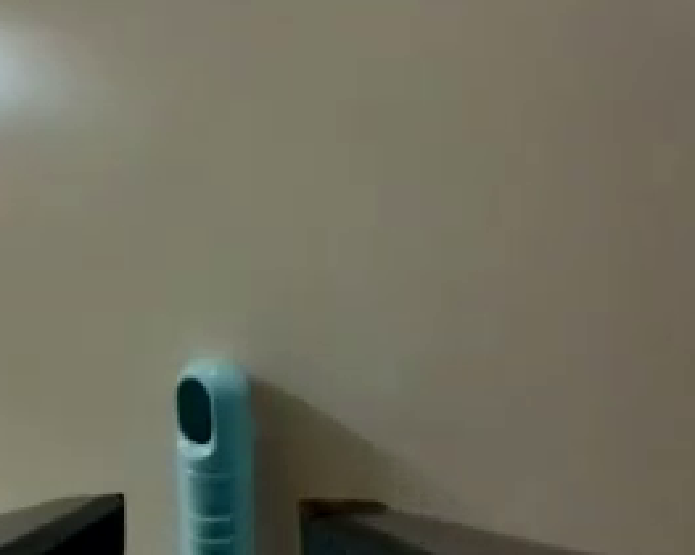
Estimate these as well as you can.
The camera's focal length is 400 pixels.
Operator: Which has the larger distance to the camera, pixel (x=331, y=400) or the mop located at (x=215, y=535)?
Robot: That would be pixel (x=331, y=400).
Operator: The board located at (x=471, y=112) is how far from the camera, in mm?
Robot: The depth is 117mm.
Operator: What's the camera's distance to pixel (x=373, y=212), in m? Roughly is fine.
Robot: Its depth is about 0.12m.
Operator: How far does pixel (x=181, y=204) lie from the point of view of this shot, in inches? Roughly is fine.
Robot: It's 5in away.
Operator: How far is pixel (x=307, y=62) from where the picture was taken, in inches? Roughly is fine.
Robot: Pixel (x=307, y=62) sits about 5in away.
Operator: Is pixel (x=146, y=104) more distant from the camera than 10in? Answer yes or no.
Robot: No
